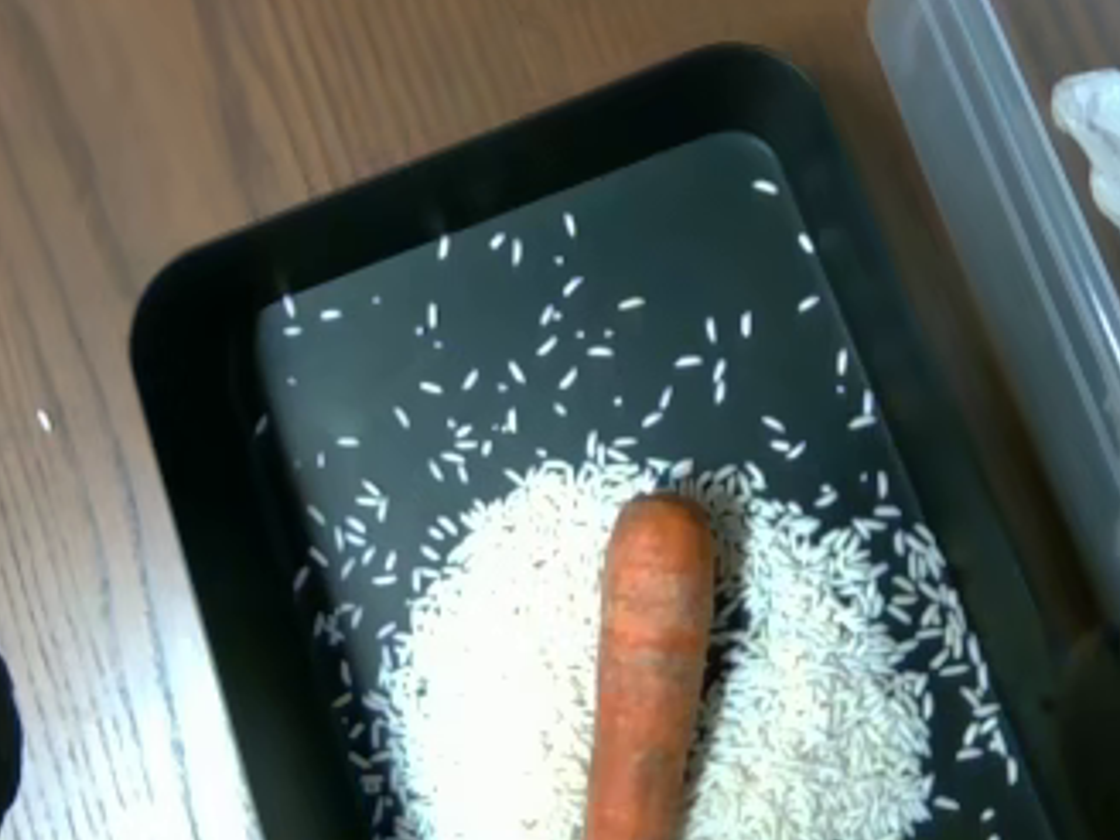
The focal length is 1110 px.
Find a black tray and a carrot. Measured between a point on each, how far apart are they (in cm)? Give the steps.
Black tray: pixel (257, 394), depth ≈ 31.8 cm
Carrot: pixel (660, 575), depth ≈ 26.6 cm
Gap in the image plane ≈ 11.6 cm
Depth gap = 31.8 − 26.6 = 5.2 cm
Total distance = √(gap in the image plane² + depth gap²) = √(11.6² + 5.2²) = 12.7 cm
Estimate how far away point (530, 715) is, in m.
0.293
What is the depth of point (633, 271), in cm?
30.7
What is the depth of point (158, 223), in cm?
33.5
